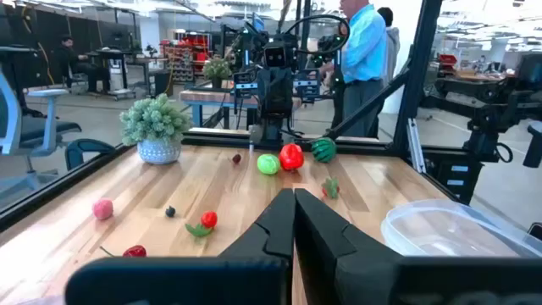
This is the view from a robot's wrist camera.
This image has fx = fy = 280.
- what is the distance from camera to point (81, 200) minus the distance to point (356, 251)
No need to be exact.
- It's 40 cm deeper.
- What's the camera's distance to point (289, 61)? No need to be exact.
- About 62 cm.
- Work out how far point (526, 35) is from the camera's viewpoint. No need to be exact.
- Maybe 355 cm.
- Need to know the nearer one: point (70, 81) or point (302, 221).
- Going with point (302, 221).
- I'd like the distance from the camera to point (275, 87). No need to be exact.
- 62 cm, roughly.
